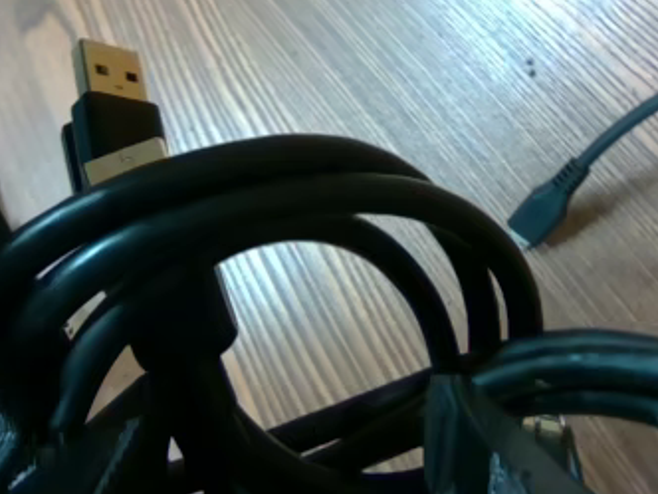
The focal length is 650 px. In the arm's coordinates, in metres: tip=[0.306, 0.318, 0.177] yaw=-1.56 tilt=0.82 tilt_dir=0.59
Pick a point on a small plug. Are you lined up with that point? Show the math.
Small plug: at (540, 213)
Going straight down, the gripper lands at: (373, 390)
Error right in the picture ≈ 0.003 m
Error up in the picture ≈ 0.055 m
Picture right, in the arm's axes = (cos(yaw), sin(yaw)) = (cos(-1.56), sin(-1.56)) = (0.011, -1.000)
Picture up, in the arm's axes = (-sin(yaw), cos(yaw)) = (1.000, 0.011)
Move = error right × picture right + error up × picture up = 0.003 × (0.011, -1.000) + 0.055 × (1.000, 0.011) = (0.055, -0.002) m
New position = tip + move = (0.306, 0.318) + (0.055, -0.002) = (0.361, 0.316) m
Distance to move = √(0.055² + (-0.002)²) = 0.055 m
Lined up (within 0.02 m)? 0.055 ≥ 0.02, so no
